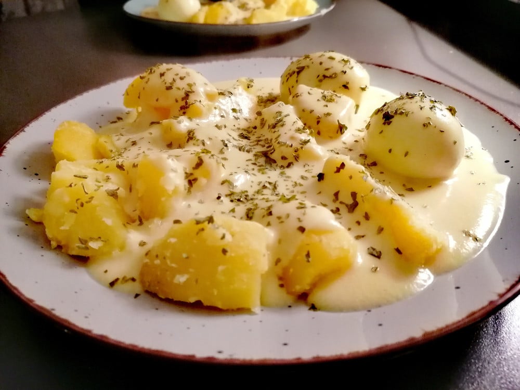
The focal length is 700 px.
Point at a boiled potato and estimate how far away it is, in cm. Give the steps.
Location: (209, 262)
Edge pixels: (141, 269), (267, 258)
Size in the image = √((267 − 141)² + (269 − 258)²) = 126 px
True size ≈ 5.5 cm
Depth = focal length × true size ÷ size in the image = 700 × 5.5 ÷ 126 = 30.6 cm
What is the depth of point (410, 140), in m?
0.374
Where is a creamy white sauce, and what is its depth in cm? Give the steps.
Location: (300, 199)
Edge pixels: (122, 156), (496, 224)
Size in the image = √((496 − 122)² + (224 − 156)²) = 380 px
True size ≈ 19.2 cm
Depth = focal length × true size ÷ size in the image = 700 × 19.2 ÷ 380 = 35.4 cm
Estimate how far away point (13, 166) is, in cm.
38.1
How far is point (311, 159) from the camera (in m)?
0.383
